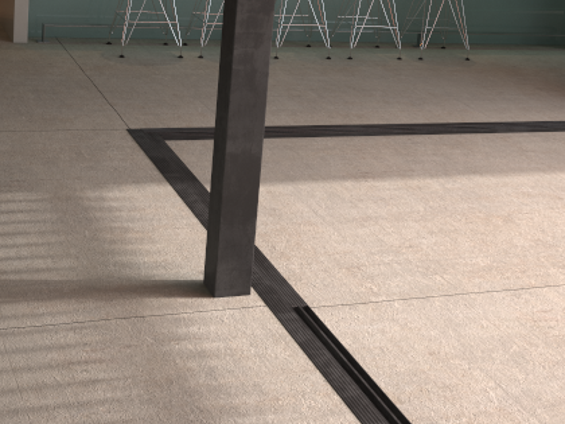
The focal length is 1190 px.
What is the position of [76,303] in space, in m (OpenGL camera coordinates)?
(-0.62, -0.27, -3.75)

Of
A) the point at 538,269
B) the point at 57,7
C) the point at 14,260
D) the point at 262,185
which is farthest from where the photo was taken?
the point at 57,7

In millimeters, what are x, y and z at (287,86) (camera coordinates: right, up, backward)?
(26, 699, -6643)

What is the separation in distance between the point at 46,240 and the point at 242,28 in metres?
1.14

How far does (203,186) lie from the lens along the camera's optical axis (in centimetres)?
489

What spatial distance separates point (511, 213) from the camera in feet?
16.2

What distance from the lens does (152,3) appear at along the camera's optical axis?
294 inches

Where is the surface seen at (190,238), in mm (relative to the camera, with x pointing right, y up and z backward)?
(-326, -92, -4335)

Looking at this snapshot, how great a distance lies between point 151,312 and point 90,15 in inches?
158

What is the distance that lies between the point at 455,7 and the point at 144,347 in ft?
17.4

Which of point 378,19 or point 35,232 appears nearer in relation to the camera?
point 35,232

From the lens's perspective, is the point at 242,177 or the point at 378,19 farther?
the point at 378,19

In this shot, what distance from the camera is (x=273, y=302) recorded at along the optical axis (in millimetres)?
3860

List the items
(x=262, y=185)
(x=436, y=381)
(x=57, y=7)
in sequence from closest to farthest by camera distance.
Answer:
1. (x=436, y=381)
2. (x=262, y=185)
3. (x=57, y=7)

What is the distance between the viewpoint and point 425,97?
6.68 meters

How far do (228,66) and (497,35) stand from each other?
5.12 metres

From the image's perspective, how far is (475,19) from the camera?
8294 mm

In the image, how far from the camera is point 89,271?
400 cm

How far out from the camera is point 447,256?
4.41m

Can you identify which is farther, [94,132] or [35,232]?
[94,132]

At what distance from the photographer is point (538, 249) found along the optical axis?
4.55m

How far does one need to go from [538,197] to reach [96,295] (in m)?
2.19

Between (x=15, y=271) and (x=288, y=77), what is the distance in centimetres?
319
